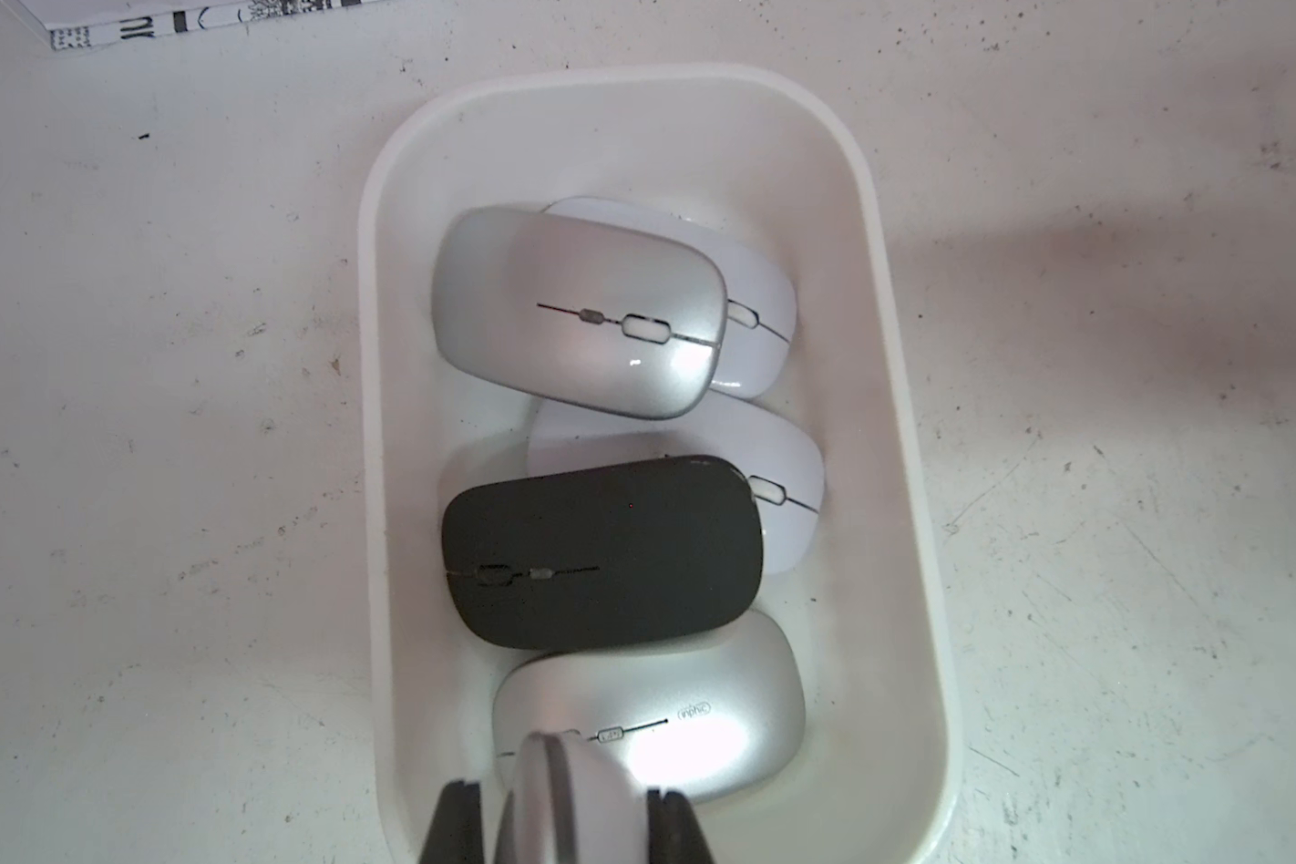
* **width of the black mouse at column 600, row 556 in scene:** 0.06 meters
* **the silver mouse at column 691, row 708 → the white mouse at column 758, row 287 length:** 0.15 meters
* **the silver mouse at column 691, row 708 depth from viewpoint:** 0.21 meters
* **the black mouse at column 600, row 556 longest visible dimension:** 0.11 meters
